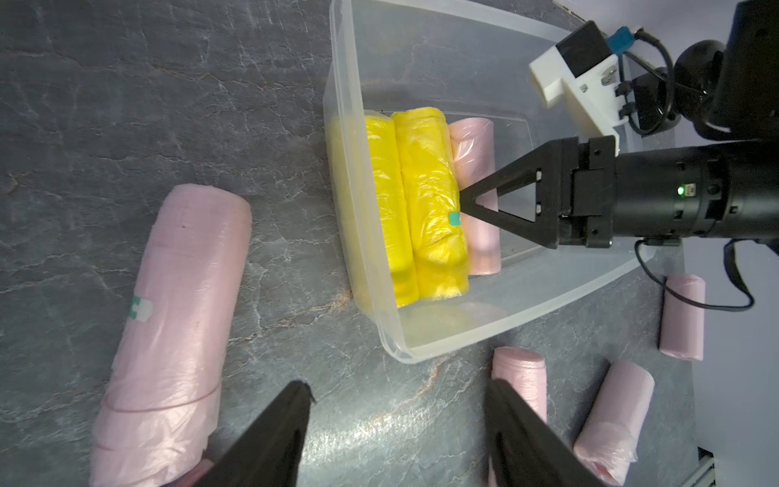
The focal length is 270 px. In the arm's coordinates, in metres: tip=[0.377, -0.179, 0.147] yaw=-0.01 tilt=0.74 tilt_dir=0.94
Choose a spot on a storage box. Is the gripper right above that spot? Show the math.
Storage box: pixel (506, 320)
Where the gripper would land: (311, 327)
Offset right in the image ≈ 0.106 m
Offset up in the image ≈ 0.010 m
Image right, in the arm's axes = (cos(yaw), sin(yaw)) = (cos(-0.01), sin(-0.01)) = (1.000, -0.010)
Image up, in the arm's axes = (-sin(yaw), cos(yaw)) = (0.010, 1.000)
Move = offset right × image right + offset up × image up = 0.106 × (1.000, -0.010) + 0.010 × (0.010, 1.000) = (0.106, 0.009) m
New position = tip + move = (0.377, -0.179) + (0.106, 0.009) = (0.483, -0.170) m
Length of the move = √(0.106² + 0.009²) = 0.106 m
Lined up (within 0.02 m)? 0.106 ≥ 0.02, so no
